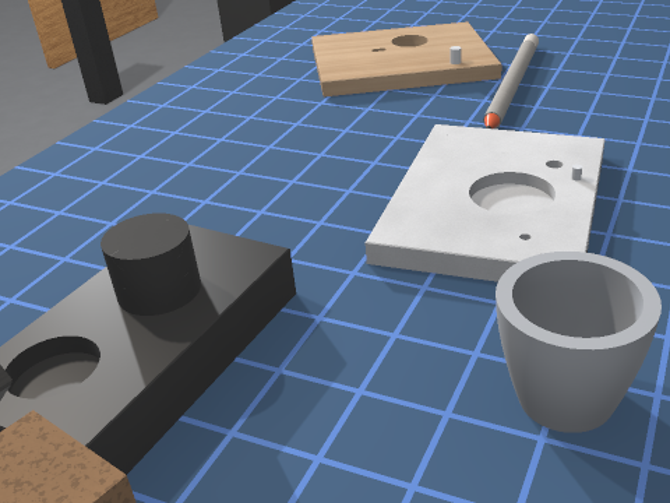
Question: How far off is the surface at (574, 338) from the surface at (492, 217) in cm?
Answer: 12.2 centimeters

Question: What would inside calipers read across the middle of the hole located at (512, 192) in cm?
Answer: 3.9 centimeters

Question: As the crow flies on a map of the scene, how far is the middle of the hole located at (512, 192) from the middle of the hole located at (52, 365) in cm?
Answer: 20.1 centimeters

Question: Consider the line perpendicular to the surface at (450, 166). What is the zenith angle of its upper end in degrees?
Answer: 0 degrees

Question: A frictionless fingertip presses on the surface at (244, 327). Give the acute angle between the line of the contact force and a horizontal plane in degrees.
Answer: 0 degrees

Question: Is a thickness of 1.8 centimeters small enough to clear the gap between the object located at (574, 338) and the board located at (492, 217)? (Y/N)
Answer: Y

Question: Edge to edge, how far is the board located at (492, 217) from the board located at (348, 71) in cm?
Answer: 8.0 centimeters

